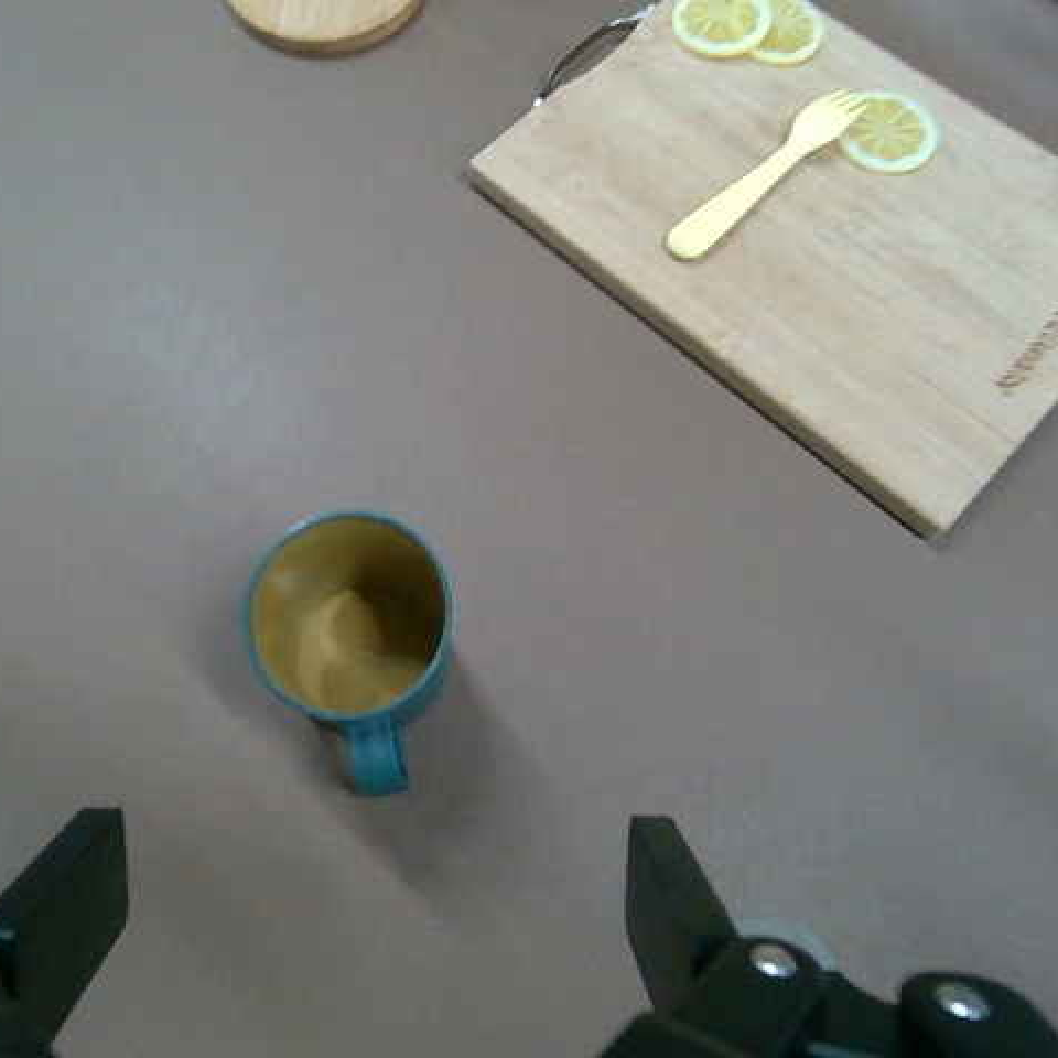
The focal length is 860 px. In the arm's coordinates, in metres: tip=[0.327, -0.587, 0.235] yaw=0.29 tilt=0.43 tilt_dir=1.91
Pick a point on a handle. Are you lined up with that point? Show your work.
Handle: at (702, 230)
Where the gripper would land: (424, 852)
Offset right in the image ~ 0.158 m
Offset up in the image ~ 0.320 m
Image right, in the arm's axes = (cos(yaw), sin(yaw)) = (cos(0.29), sin(0.29)) = (0.958, 0.286)
Image up, in the arm's axes = (-sin(yaw), cos(yaw)) = (-0.286, 0.958)
Move = offset right * image right + offset up * image up = 0.158 * (0.958, 0.286) + 0.320 * (-0.286, 0.958) = (0.060, 0.352) m
Target = tip + move = (0.327, -0.587) + (0.060, 0.352) = (0.387, -0.235) m
Length of the move = sqrt(0.060**2 + 0.352**2) = 0.357 m
Lined up (within 0.02 m)? 0.357 >= 0.02, so no
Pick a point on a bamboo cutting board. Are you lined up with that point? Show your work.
Bamboo cutting board: at (907, 318)
Where the gripper would land: (424, 852)
Offset right in the image ~ 0.263 m
Offset up in the image ~ 0.266 m
Image right, in the arm's axes = (cos(yaw), sin(yaw)) = (cos(0.29), sin(0.29)) = (0.958, 0.286)
Image up, in the arm's axes = (-sin(yaw), cos(yaw)) = (-0.286, 0.958)
Move = offset right * image right + offset up * image up = 0.263 * (0.958, 0.286) + 0.266 * (-0.286, 0.958) = (0.176, 0.330) m
Target = tip + move = (0.327, -0.587) + (0.176, 0.330) = (0.503, -0.257) m
Length of the move = sqrt(0.176**2 + 0.330**2) = 0.374 m
Lined up (within 0.02 m)? 0.374 >= 0.02, so no
